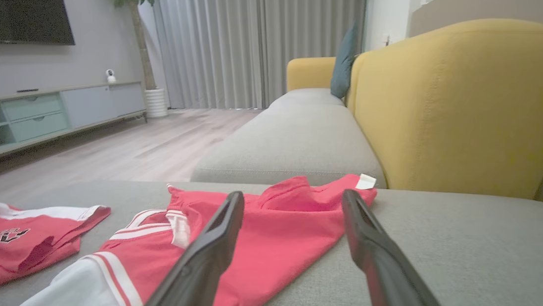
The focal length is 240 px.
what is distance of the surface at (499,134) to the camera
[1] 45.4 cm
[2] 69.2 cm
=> 1
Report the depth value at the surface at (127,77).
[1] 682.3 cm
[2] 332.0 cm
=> 2
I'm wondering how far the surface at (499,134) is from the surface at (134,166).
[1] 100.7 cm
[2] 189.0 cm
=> 2
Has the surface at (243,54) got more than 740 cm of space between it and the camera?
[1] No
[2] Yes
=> 1
